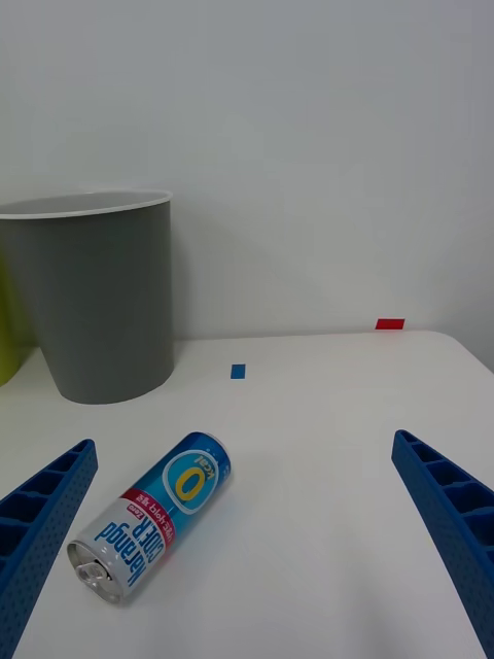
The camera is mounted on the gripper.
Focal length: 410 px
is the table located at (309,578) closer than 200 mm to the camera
no
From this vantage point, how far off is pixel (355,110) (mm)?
516 mm
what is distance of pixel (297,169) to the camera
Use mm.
546 mm
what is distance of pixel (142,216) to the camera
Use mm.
413 mm
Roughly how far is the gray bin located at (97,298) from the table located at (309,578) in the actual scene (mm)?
323 mm
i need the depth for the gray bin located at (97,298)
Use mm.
426 mm
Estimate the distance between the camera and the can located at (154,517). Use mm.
286 mm
